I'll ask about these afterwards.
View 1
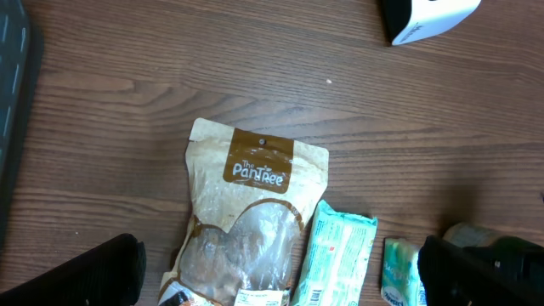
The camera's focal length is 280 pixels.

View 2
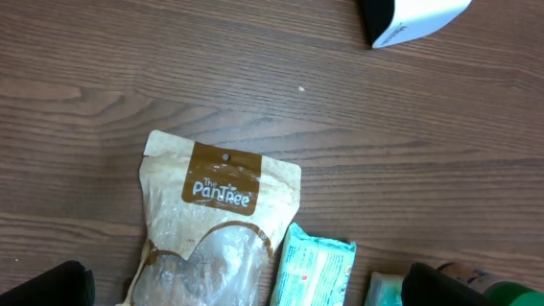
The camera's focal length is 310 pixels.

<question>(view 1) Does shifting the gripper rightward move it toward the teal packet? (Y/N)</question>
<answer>Y</answer>
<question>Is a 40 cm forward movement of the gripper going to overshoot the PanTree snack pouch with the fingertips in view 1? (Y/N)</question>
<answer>Y</answer>
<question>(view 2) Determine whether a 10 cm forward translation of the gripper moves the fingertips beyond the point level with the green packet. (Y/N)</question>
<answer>N</answer>
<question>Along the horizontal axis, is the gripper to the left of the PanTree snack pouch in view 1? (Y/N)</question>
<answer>N</answer>
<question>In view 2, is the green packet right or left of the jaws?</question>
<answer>right</answer>
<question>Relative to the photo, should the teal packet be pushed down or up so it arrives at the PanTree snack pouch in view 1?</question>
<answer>up</answer>
